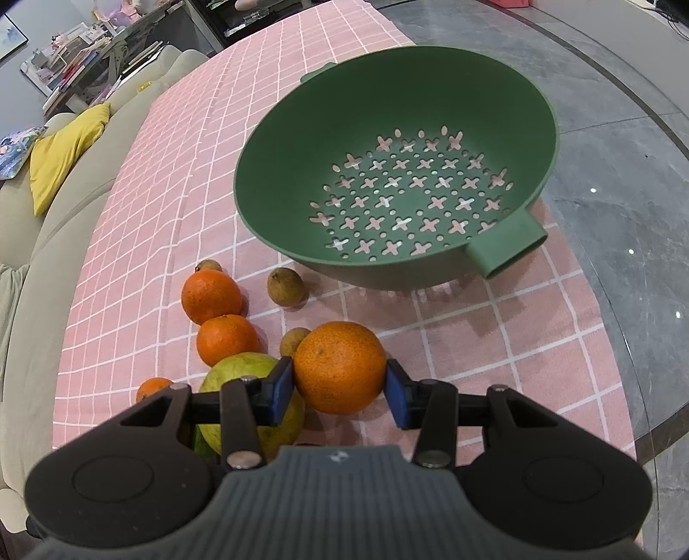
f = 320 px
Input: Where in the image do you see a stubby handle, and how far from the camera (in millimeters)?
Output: 508,246, 108 mm
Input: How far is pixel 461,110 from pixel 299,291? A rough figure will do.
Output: Approximately 188 mm.
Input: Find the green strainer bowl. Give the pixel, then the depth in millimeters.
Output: 280,181, 223 mm
